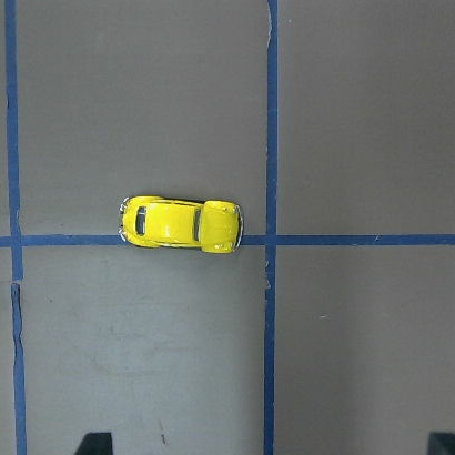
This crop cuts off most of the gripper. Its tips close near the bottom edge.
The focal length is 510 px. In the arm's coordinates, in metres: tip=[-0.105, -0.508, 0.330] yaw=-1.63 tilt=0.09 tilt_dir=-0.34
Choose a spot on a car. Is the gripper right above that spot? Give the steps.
Car: at (152, 220)
Where the gripper would land: (233, 311)
Error right in the image ≈ -0.070 m
Error up in the image ≈ 0.087 m
Image right, in the arm's axes = (cos(yaw), sin(yaw)) = (cos(-1.63), sin(-1.63)) = (-0.059, -0.998)
Image up, in the arm's axes = (-sin(yaw), cos(yaw)) = (0.998, -0.059)
Move = error right · image right + error up · image up = -0.070 · (-0.059, -0.998) + 0.087 · (0.998, -0.059) = (0.091, 0.065) m
Goal = tip + move = (-0.105, -0.508) + (0.091, 0.065) = (-0.014, -0.443) m
Length of the move = √(0.091² + 0.065²) = 0.112 m
Lined up (within 0.02 m)? 0.112 ≥ 0.02, so no
